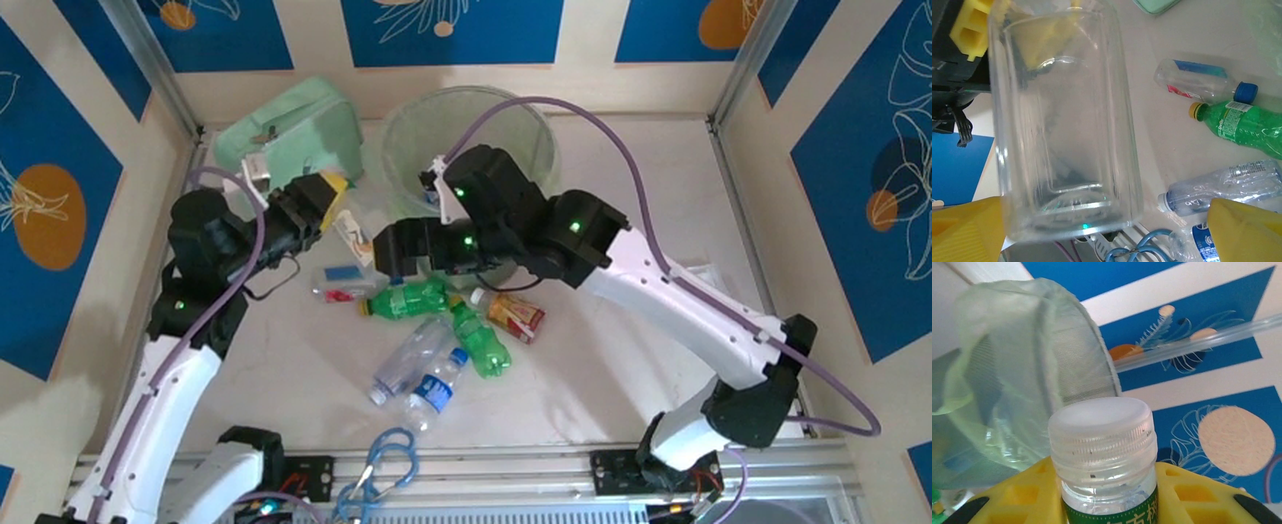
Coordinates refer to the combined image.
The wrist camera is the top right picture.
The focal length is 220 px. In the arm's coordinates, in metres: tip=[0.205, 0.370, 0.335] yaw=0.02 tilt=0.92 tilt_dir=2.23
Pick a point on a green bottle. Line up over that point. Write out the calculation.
Green bottle: at (1243, 123)
Where the gripper would land: (1227, 188)
Gap right in the picture ≈ 0.032 m
Gap up in the picture ≈ 0.087 m
Picture right, in the arm's axes = (cos(yaw), sin(yaw)) = (cos(0.02), sin(0.02)) = (1.000, 0.020)
Picture up, in the arm's axes = (-sin(yaw), cos(yaw)) = (-0.020, 1.000)
Move = gap right × picture right + gap up × picture up = 0.032 × (1.000, 0.020) + 0.087 × (-0.020, 1.000) = (0.030, 0.088) m
Goal = tip + move = (0.205, 0.370) + (0.030, 0.088) = (0.235, 0.458) m
Length of the move = √(0.030² + 0.088²) = 0.093 m
Lined up to begin with (within 0.02 m)? 0.093 ≥ 0.02, so no
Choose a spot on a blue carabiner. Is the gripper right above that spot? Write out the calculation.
Blue carabiner: at (1147, 238)
Where the gripper would land: (1227, 188)
Gap right in the picture ≈ -0.150 m
Gap up in the picture ≈ -0.095 m
Picture right, in the arm's axes = (cos(yaw), sin(yaw)) = (cos(0.02), sin(0.02)) = (1.000, 0.020)
Picture up, in the arm's axes = (-sin(yaw), cos(yaw)) = (-0.020, 1.000)
Move = gap right × picture right + gap up × picture up = -0.150 × (1.000, 0.020) + (-0.095) × (-0.020, 1.000) = (-0.148, -0.098) m
Goal = tip + move = (0.205, 0.370) + (-0.148, -0.098) = (0.057, 0.272) m
Length of the move = √((-0.148)² + (-0.098)²) = 0.178 m
Lined up (within 0.02 m)? 0.178 ≥ 0.02, so no
